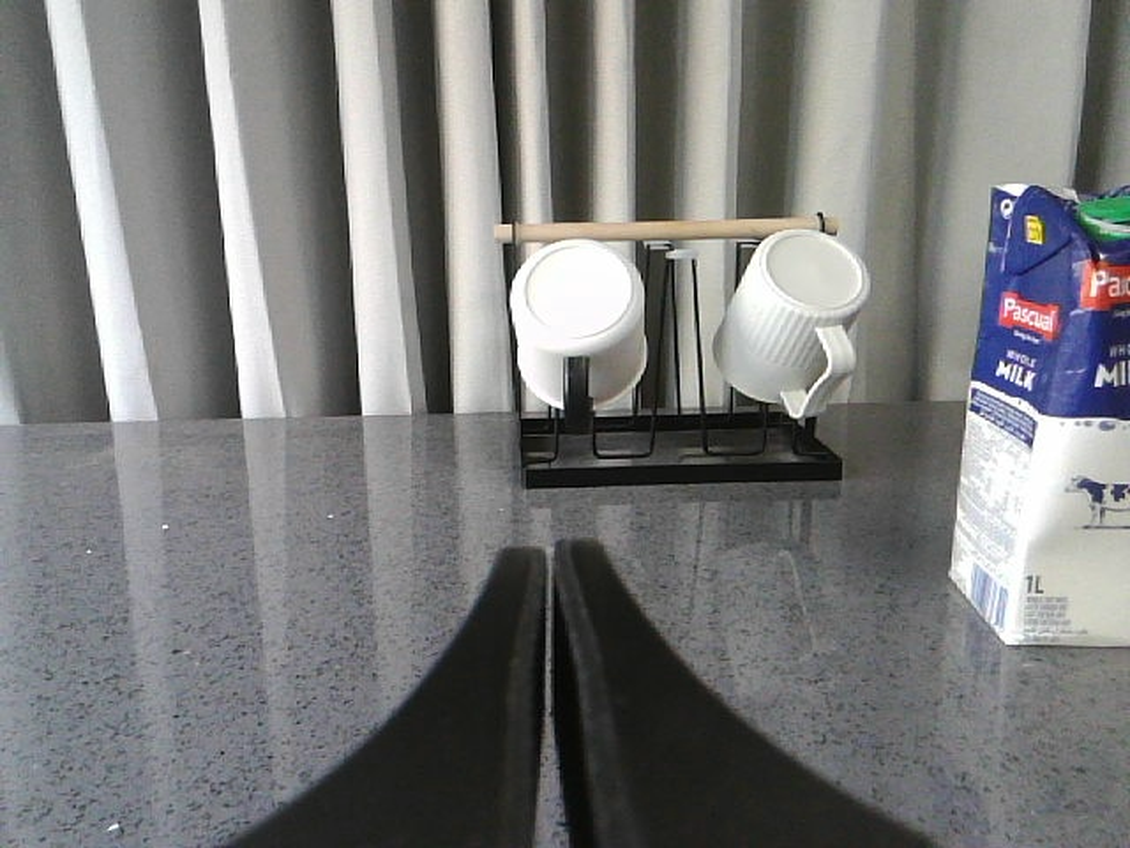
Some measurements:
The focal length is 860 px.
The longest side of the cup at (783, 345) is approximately 0.118 m.
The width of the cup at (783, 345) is 0.084 m.
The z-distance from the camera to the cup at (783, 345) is 0.561 m.
